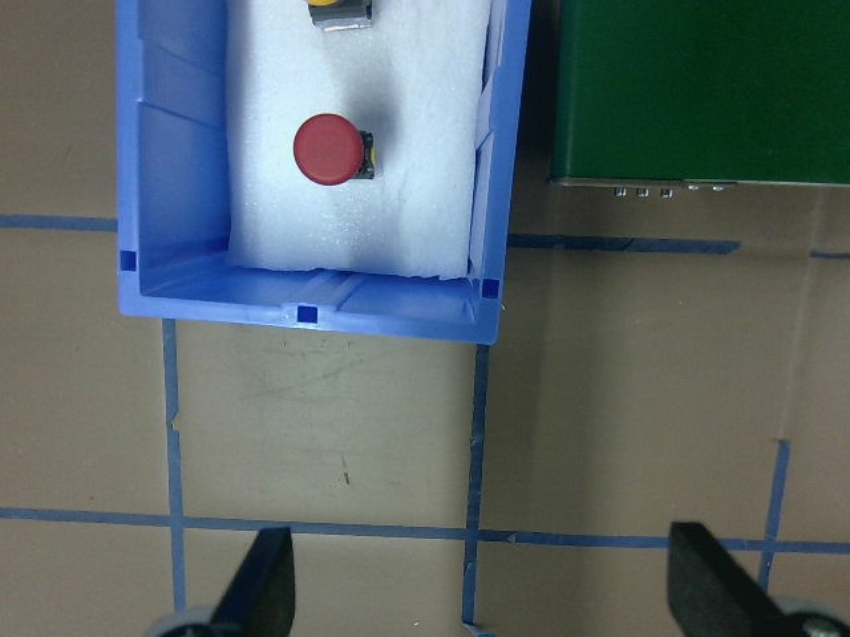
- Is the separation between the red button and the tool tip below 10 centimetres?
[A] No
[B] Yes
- A
